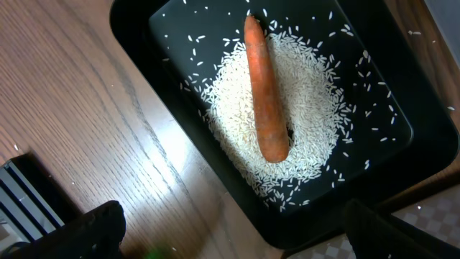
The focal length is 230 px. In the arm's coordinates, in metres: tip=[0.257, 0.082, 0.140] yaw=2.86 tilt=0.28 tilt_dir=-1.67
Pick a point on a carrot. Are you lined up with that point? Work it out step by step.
Carrot: at (270, 122)
Going straight down, the gripper lands at: (238, 136)
Offset right in the picture ≈ 0.029 m
Offset up in the picture ≈ 0.019 m
Picture right, in the arm's axes = (cos(yaw), sin(yaw)) = (cos(2.86), sin(2.86)) = (-0.961, 0.278)
Picture up, in the arm's axes = (-sin(yaw), cos(yaw)) = (-0.278, -0.961)
Move = offset right * picture right + offset up * picture up = 0.029 * (-0.961, 0.278) + 0.019 * (-0.278, -0.961) = (-0.033, -0.010) m
Goal = tip + move = (0.257, 0.082) + (-0.033, -0.010) = (0.224, 0.072) m
Length of the move = sqrt((-0.033)^2 + (-0.010)^2) = 0.034 m
Lined up (within 0.02 m)? 0.034 >= 0.02, so no
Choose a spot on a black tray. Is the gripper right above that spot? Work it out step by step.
Black tray: at (410, 158)
Going straight down, the gripper lands at: (238, 136)
Offset right in the picture ≈ 0.165 m
Offset up in the picture ≈ -0.016 m
Picture right, in the arm's axes = (cos(yaw), sin(yaw)) = (cos(2.86), sin(2.86)) = (-0.961, 0.278)
Picture up, in the arm's axes = (-sin(yaw), cos(yaw)) = (-0.278, -0.961)
Move = offset right * picture right + offset up * picture up = 0.165 * (-0.961, 0.278) + (-0.016) * (-0.278, -0.961) = (-0.154, 0.061) m
Goal = tip + move = (0.257, 0.082) + (-0.154, 0.061) = (0.103, 0.143) m
Length of the move = sqrt((-0.154)^2 + 0.061^2) = 0.166 m
Lined up (within 0.02 m)? 0.166 >= 0.02, so no
